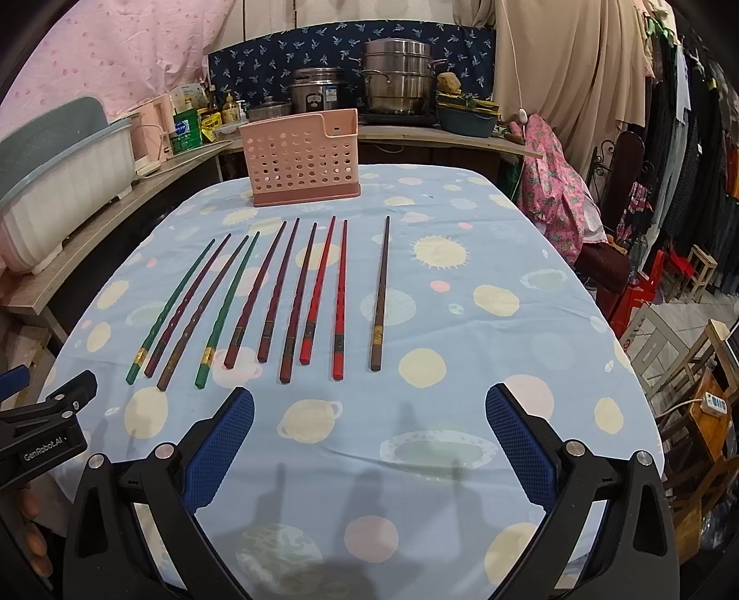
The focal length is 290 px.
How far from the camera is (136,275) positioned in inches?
12.30

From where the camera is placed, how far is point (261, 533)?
12.0cm

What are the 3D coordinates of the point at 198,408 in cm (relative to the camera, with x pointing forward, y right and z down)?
(18.0, -13.2, 7.5)

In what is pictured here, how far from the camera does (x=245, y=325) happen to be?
0.783ft

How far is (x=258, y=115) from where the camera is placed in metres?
0.89

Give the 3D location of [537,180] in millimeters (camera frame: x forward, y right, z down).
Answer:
(858, 618, -486)

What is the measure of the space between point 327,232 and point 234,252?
123 mm

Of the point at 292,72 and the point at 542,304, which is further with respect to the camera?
the point at 292,72

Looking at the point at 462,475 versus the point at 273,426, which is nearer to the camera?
the point at 462,475

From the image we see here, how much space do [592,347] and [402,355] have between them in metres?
0.18

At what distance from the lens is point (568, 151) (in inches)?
40.60

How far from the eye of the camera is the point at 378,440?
0.17m

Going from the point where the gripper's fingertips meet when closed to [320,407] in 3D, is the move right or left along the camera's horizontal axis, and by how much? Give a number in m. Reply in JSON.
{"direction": "left", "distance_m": 0.036}

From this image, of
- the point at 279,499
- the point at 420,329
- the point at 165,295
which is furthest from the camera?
the point at 165,295

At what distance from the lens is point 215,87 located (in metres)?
0.88

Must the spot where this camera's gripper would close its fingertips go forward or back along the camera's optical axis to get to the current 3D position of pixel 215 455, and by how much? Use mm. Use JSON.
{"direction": "back", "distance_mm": 55}

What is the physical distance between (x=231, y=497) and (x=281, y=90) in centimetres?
158.3

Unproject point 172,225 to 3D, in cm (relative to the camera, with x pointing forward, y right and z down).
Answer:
(42.0, -37.0, -15.9)

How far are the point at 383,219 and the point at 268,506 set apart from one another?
1.147 feet

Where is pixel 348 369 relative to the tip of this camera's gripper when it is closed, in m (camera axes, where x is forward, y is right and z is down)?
(0.079, -0.018, 0.007)

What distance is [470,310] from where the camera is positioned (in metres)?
0.25

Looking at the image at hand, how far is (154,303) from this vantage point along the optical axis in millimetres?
268

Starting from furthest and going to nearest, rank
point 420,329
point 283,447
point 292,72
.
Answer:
point 292,72 → point 420,329 → point 283,447

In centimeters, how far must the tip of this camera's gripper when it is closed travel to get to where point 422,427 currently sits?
6.7

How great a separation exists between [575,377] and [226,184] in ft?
2.36

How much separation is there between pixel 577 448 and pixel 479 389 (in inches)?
5.17

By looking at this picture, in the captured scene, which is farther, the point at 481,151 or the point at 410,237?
the point at 481,151
